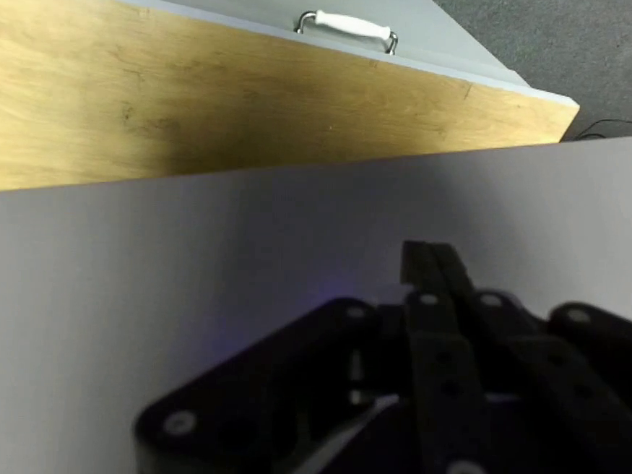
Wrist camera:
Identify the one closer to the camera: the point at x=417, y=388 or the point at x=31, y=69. The point at x=417, y=388.
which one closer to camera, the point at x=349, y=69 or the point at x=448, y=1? The point at x=349, y=69.
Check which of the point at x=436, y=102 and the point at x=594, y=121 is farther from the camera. The point at x=594, y=121.
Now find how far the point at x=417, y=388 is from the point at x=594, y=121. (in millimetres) Roughly 1987 mm.
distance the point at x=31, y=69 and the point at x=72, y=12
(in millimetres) Roughly 78 mm.
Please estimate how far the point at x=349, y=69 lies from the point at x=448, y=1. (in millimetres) Roughly 1002 mm.
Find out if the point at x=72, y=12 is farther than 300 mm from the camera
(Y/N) Y.
